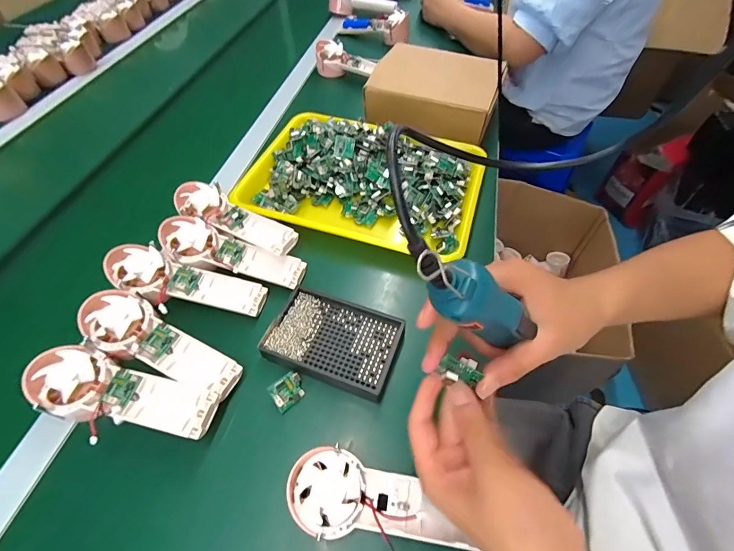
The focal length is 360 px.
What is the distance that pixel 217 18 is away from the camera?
3.772ft

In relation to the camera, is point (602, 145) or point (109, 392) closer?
point (109, 392)

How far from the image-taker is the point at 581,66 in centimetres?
82.2

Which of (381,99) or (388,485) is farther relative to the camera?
(381,99)

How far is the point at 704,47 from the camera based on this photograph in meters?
1.063

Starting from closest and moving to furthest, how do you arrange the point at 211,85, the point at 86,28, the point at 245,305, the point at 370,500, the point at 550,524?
the point at 550,524
the point at 370,500
the point at 245,305
the point at 86,28
the point at 211,85

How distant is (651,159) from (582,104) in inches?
29.61

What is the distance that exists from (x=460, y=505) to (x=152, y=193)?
1.141m

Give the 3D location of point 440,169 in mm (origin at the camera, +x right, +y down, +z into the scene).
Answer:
(108, -155, 527)

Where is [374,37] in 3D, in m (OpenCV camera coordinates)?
(0.017, -0.548, 0.828)

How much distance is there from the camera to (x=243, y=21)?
4.091 feet

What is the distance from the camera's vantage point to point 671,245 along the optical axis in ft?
1.161

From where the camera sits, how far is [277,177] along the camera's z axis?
0.522 m

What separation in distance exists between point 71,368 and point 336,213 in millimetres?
343

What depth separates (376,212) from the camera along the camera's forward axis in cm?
50.9

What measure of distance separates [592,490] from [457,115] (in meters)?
0.526

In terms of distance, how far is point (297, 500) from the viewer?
29.0 centimetres

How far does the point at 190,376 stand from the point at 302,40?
5.527ft

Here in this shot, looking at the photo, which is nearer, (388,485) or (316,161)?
(388,485)

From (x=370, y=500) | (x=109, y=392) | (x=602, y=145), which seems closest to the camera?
(x=370, y=500)

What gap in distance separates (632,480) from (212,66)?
146.0cm

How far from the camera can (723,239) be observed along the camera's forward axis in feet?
1.111

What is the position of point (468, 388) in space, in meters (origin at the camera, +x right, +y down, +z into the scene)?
(0.073, 0.081, 0.258)
